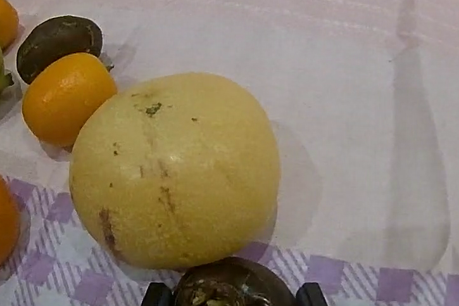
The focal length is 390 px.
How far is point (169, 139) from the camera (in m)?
0.098
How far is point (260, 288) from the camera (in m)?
0.108
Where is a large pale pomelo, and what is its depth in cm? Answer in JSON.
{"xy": [176, 163], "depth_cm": 9.6}
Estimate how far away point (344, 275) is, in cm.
12.9
